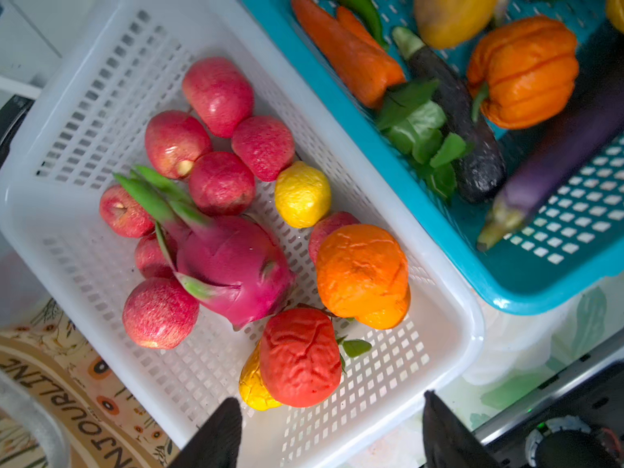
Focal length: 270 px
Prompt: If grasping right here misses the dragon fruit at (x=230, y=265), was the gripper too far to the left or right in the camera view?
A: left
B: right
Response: B

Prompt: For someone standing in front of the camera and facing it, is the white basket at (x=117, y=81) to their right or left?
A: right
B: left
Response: A

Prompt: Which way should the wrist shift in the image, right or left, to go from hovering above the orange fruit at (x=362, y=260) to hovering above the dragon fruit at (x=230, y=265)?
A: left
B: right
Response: A

